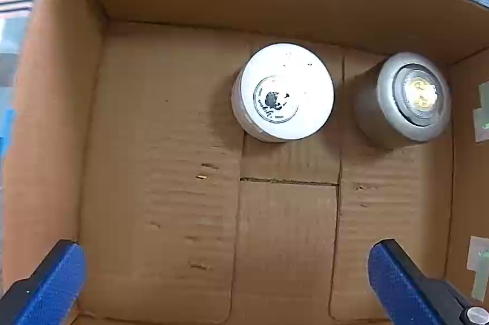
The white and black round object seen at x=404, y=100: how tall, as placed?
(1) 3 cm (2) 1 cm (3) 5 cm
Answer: 3
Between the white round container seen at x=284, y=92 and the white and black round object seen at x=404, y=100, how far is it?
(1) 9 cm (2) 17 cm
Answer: 1
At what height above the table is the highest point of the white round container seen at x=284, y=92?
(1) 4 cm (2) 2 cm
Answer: 1
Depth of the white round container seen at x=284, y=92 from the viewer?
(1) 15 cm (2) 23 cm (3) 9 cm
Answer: 2
